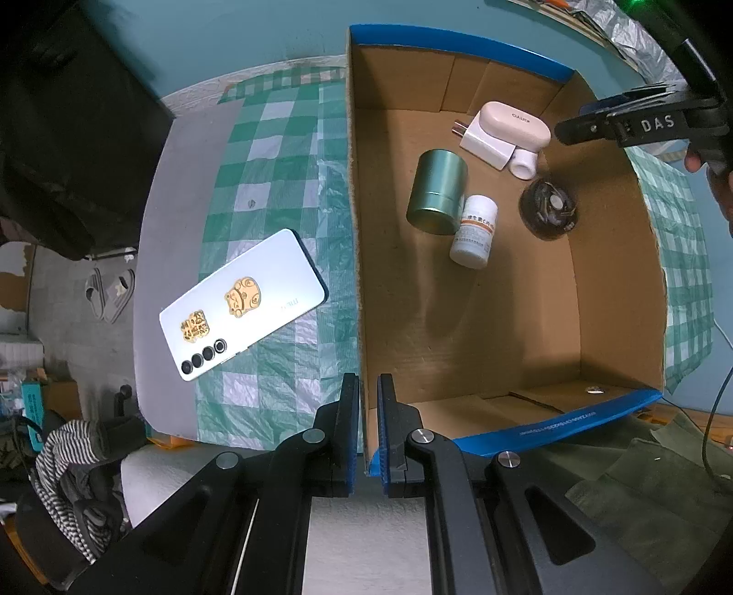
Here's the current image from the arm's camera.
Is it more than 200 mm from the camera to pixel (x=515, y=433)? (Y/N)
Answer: N
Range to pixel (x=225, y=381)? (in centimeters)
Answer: That's 22.2 cm.
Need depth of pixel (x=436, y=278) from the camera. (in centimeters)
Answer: Roughly 23.0 cm.
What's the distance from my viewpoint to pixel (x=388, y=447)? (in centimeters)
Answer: Its depth is about 7.7 cm.
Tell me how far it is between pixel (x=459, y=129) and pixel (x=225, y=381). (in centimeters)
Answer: Best guess: 33.1 cm.
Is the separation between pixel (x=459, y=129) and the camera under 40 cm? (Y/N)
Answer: Y
